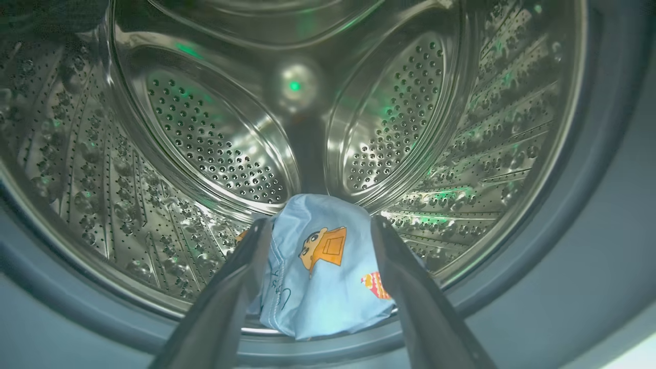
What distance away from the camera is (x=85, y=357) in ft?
0.457

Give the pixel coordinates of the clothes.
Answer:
[323, 277]

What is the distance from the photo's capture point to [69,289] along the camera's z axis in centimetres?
15.9

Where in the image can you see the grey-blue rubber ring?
(564, 266)

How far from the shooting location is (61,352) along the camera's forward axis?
13.1 cm

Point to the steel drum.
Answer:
(215, 143)

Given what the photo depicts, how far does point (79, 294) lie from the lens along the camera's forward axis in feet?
0.531

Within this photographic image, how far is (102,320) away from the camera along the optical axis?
16.6cm

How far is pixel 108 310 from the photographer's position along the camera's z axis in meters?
0.168

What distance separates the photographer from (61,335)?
13.7 cm

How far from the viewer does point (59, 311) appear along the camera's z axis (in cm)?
14.6
